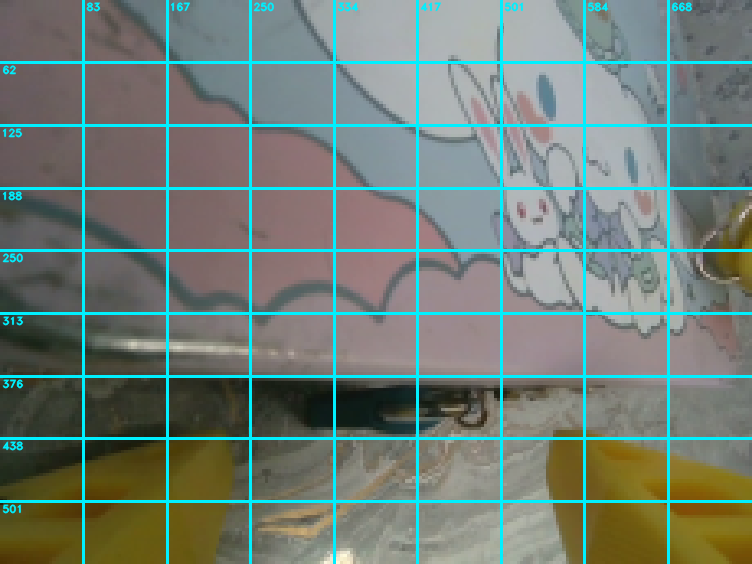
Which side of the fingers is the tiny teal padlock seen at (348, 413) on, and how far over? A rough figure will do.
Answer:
Estimate: 0.01 m left.
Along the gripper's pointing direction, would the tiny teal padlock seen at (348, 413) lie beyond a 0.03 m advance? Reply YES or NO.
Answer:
NO.
